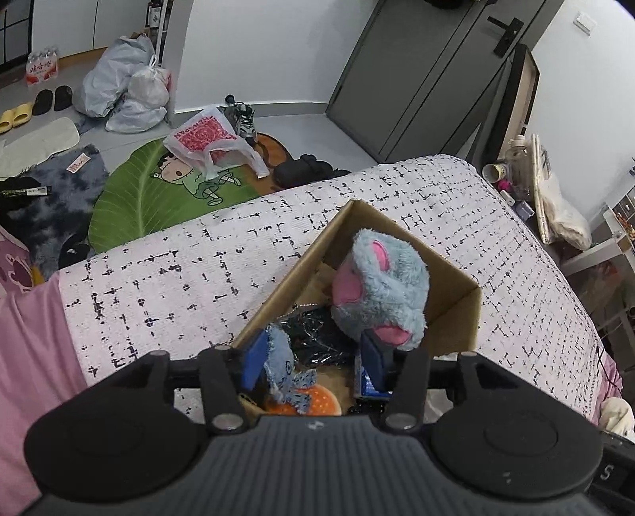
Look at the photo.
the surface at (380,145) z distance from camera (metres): 1.40
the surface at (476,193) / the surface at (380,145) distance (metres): 0.93
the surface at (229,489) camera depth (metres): 0.04
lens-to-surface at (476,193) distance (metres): 0.59
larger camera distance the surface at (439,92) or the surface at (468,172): surface at (439,92)
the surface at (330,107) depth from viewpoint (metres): 1.54
